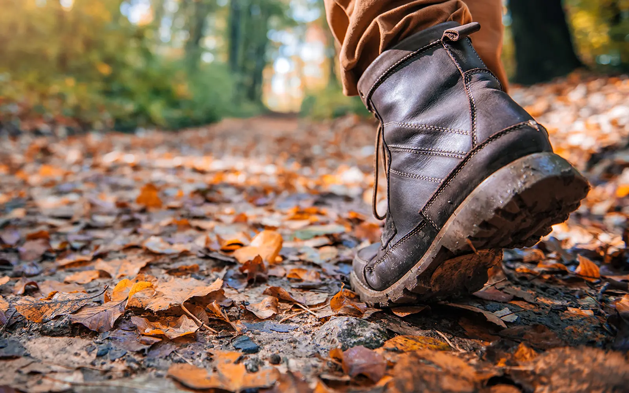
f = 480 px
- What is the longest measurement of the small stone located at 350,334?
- Best guess, 6.2 cm.
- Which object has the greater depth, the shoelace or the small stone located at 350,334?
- The shoelace, I'd say.
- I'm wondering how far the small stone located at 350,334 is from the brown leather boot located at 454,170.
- Best guess: 16.3 cm.
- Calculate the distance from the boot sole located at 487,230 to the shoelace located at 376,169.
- I get 16.1 cm.
